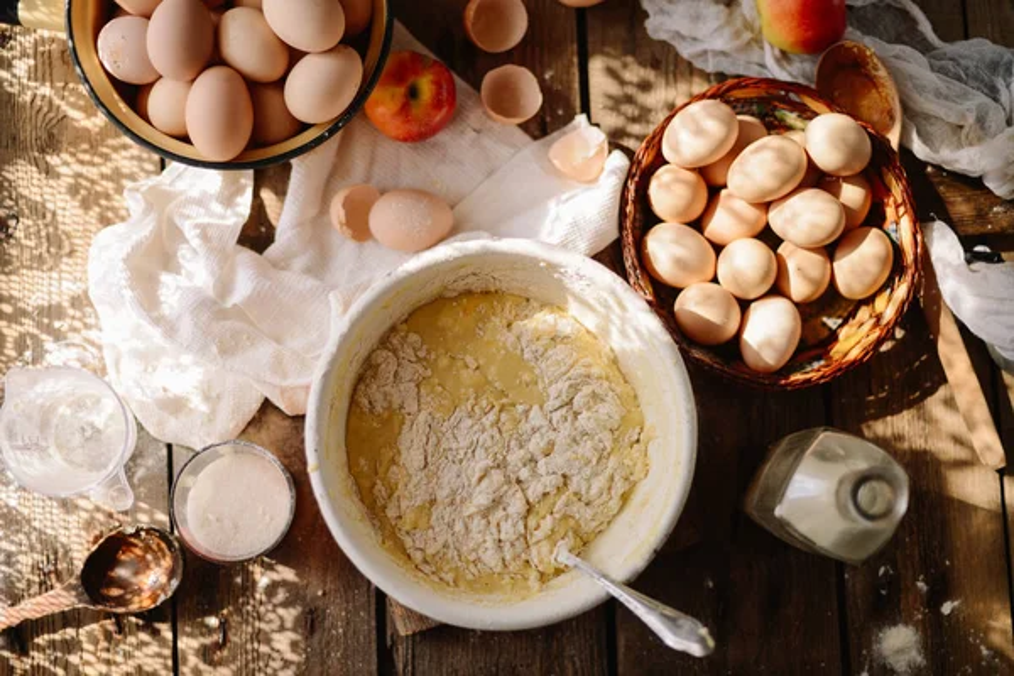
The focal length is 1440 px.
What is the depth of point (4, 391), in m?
1.065
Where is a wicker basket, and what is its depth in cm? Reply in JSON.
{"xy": [823, 318], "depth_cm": 107.8}
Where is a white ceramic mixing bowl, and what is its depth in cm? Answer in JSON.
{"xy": [604, 321], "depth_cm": 101.8}
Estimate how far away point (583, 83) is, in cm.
111.2
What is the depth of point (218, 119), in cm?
98.3
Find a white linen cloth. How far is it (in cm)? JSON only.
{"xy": [311, 276], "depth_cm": 108.7}
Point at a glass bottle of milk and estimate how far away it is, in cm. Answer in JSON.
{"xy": [830, 494], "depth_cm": 98.2}
